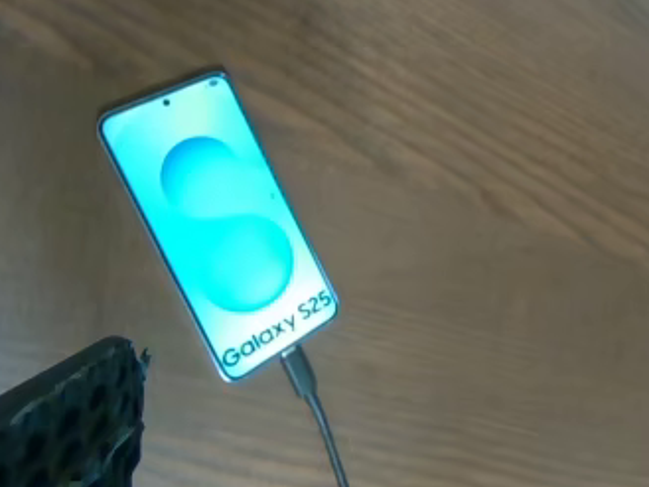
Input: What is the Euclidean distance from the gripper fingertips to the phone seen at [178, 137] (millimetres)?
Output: 256
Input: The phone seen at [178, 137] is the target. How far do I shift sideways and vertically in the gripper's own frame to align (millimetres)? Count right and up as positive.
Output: -119, -62
